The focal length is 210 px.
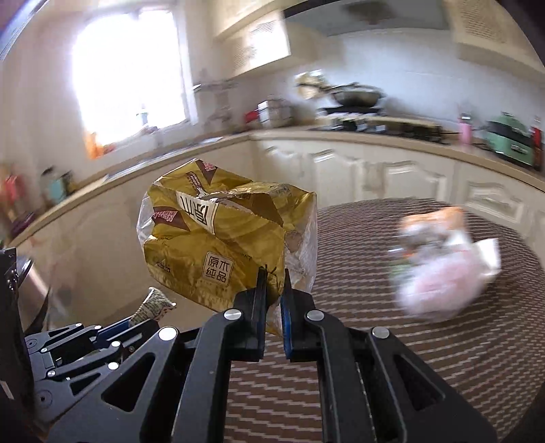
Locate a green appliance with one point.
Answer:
(507,136)

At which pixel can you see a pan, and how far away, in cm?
[354,99], 94.2 cm

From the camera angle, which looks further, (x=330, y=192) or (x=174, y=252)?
(x=330, y=192)

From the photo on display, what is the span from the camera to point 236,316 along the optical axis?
74 mm

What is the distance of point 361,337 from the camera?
0.065m

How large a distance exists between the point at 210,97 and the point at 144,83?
615 millimetres

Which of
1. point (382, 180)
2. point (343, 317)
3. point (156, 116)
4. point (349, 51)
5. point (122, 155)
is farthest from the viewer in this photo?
point (156, 116)

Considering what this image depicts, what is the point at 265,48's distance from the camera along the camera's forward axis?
3.896ft

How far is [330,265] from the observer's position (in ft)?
0.886

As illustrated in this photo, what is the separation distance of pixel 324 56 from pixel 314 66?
0.407 feet

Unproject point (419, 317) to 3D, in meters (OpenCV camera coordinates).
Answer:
(0.160, 0.103, 0.167)

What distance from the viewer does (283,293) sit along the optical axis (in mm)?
88

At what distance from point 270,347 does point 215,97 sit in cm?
194.4

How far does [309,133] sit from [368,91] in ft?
1.414

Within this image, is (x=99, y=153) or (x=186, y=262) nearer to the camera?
(x=186, y=262)

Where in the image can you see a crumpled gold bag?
(217, 235)

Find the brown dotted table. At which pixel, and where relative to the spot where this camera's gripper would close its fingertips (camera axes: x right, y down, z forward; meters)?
[429,346], offset (0.153, 0.085, 0.004)

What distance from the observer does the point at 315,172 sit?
1107 mm

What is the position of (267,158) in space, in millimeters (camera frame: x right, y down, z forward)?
(-20, -412, 1330)

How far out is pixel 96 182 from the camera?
3.266 feet

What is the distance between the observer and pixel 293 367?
0.155 m
